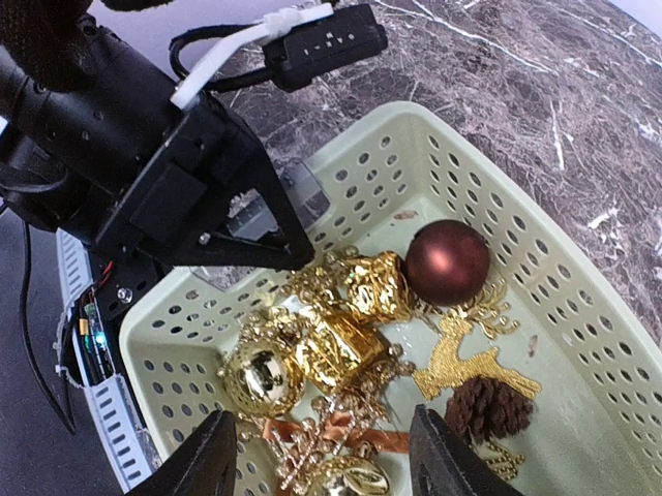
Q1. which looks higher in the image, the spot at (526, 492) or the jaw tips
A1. The jaw tips.

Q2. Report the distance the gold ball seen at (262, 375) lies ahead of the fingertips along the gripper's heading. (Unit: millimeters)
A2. 82 mm.

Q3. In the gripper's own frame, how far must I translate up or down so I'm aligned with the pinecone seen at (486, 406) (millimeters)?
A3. Down: 67 mm.

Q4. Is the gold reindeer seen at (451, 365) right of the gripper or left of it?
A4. Right.

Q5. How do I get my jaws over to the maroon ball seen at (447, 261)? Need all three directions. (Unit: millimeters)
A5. Right: 63 mm / up: 7 mm / forward: 91 mm.

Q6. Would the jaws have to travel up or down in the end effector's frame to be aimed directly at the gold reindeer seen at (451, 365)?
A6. Down.

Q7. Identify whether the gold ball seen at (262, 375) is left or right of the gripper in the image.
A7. Left.

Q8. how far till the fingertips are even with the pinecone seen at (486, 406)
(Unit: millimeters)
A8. 55 mm.

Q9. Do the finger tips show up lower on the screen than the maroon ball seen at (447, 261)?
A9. Yes.

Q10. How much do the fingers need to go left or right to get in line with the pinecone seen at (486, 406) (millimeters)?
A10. Right: 92 mm.

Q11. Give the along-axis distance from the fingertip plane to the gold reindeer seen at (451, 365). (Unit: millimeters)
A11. 83 mm.

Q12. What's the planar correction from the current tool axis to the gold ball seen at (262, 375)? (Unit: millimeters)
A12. Left: 35 mm / down: 63 mm.

